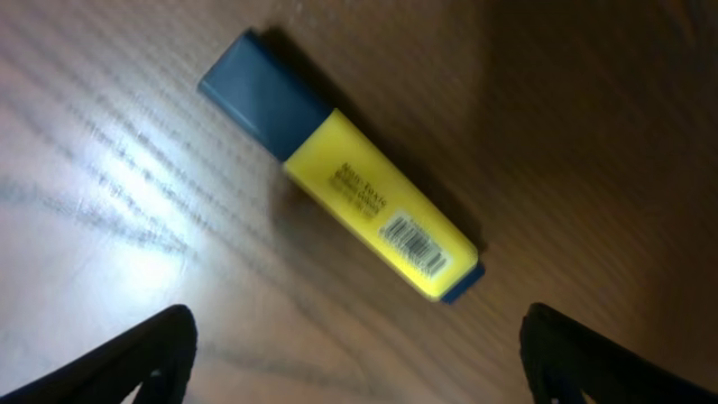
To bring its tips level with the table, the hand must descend 0.049 metres.
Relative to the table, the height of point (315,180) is 0.015 metres.
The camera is 0.128 metres above the table.
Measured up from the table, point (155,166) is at 0.000 metres.
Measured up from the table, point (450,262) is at 0.015 metres.
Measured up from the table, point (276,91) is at 0.016 metres.
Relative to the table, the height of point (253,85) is 0.016 metres.
